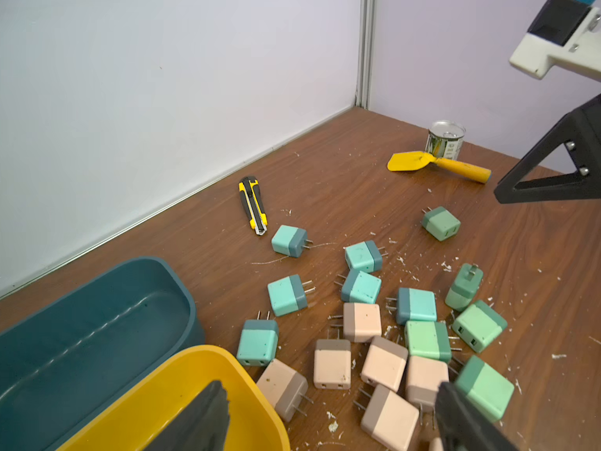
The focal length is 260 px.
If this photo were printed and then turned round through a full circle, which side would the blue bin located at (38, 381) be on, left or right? left
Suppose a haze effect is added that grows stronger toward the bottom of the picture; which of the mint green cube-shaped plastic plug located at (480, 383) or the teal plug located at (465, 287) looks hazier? the mint green cube-shaped plastic plug
